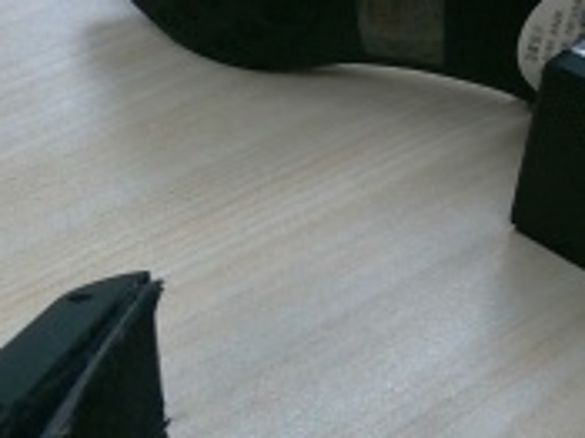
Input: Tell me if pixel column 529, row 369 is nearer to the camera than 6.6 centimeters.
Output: No
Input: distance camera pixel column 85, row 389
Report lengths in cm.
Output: 7.6
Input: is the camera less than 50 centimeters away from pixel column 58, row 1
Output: Yes
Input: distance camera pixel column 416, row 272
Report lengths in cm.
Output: 16.0
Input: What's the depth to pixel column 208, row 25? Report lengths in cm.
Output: 19.7
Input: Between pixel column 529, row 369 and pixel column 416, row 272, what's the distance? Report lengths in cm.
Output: 3.3
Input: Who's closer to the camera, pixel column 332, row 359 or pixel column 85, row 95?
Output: pixel column 332, row 359
